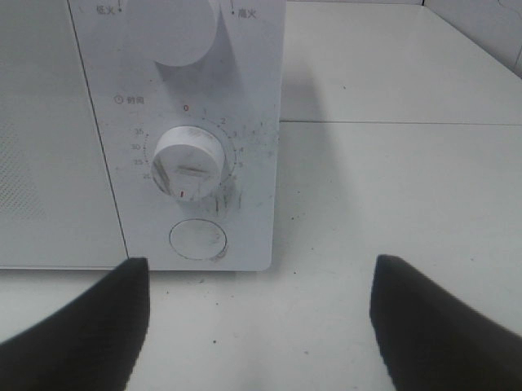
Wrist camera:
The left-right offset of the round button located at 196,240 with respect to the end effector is 38 mm to the left.
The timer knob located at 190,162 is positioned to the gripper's left.
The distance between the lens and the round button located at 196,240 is 258 mm.
